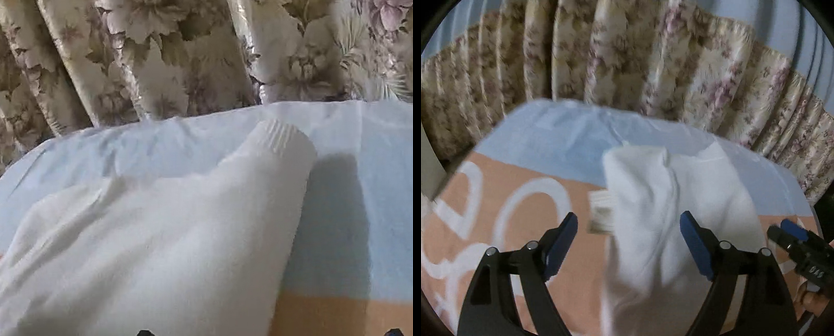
Would you say the ribbed cuff near (286,137) sits under 30 in away from the camera? Yes or no?
=> yes
Identify whichever of the point at (93,112) and the point at (115,15) lies farther from the camera.
=> the point at (93,112)
Does the gap between the lens and the point at (248,94) exceed 21 in? Yes or no?
=> yes
How far is the point at (214,47) from me, looking through this camera?
=> about 26.1 in
how much further back is the point at (150,105) compared to the point at (329,319)
=> about 18.8 in
How much distance separates the camera from the point at (356,104)?
=> about 14.1 in
Give me the direct distance from the ribbed cuff near (286,137) to the point at (115,15).
=> about 16.8 in
Compute the norm of the vector from the point at (248,94) to the point at (93,112).
=> about 13.0 in
